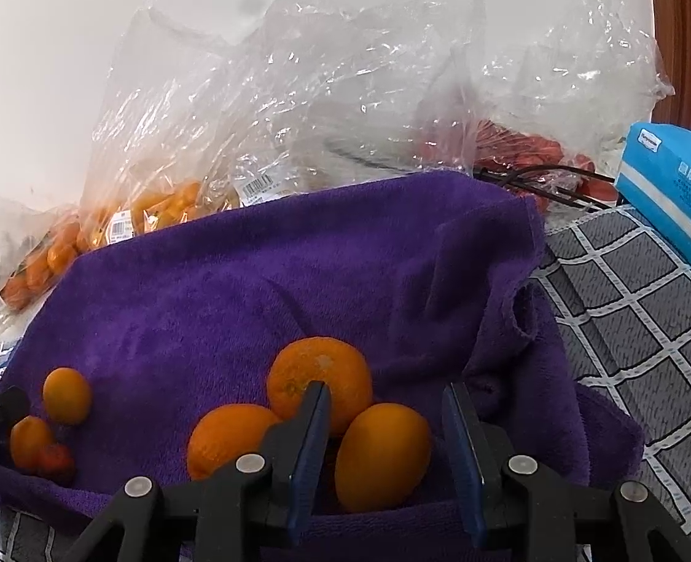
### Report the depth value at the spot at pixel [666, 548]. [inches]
1.5

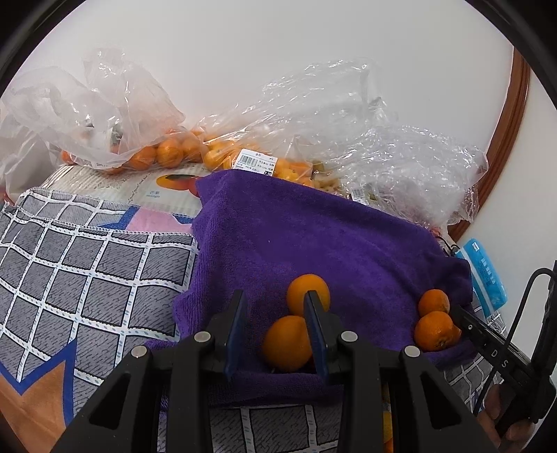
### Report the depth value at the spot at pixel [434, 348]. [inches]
5.4

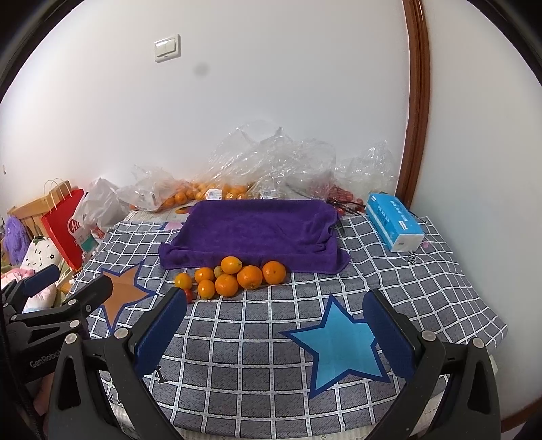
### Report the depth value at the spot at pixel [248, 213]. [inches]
21.0

